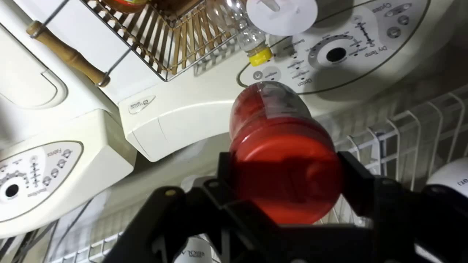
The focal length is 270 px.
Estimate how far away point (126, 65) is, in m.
0.518
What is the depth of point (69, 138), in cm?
55.9
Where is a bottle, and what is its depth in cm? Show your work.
Position in the image: (286, 176)
Endpoints: (231, 153), (335, 152)
Apparent span = sqrt((335 - 231)^2 + (153 - 152)^2) = 104 px
True span ≈ 5.8 cm
Depth = focal length * true span / apparent span = 270 * 5.8 / 104 = 15.1 cm
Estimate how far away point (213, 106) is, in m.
0.520
